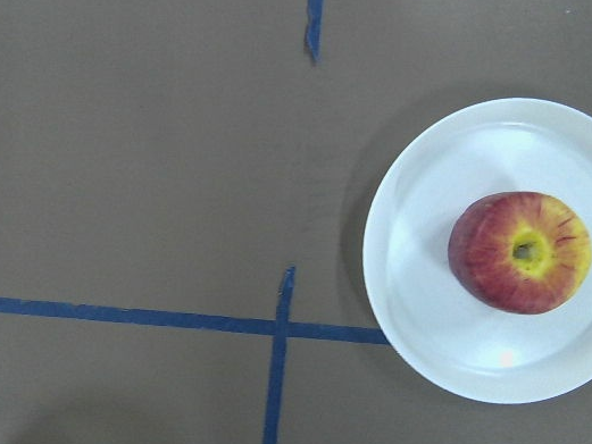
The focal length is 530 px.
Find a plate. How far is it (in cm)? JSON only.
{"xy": [484, 353], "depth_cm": 33.3}
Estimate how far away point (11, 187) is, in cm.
33.7
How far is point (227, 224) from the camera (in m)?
0.337
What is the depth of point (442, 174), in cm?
33.3
